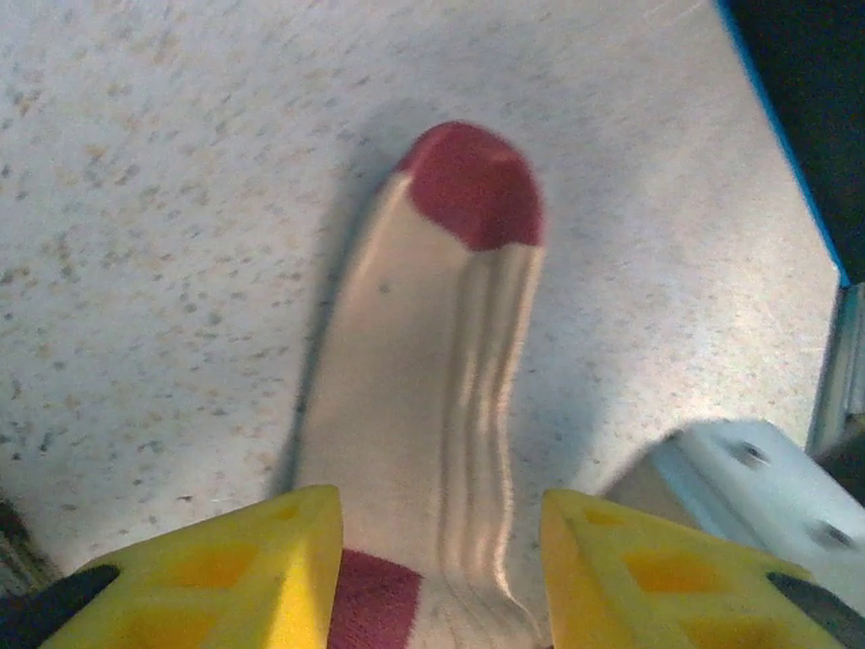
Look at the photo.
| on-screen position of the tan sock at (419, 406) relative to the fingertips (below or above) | above |
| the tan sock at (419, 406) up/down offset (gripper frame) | 1.3 inches down |
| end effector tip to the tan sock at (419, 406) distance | 3.4 inches |
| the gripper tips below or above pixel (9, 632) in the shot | above |
